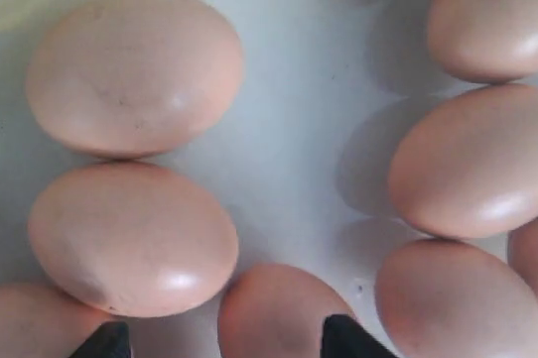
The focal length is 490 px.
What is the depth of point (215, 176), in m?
0.169
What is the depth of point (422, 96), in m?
0.177
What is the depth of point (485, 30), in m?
0.136
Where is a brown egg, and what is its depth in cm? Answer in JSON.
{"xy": [131, 78], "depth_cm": 11.8}
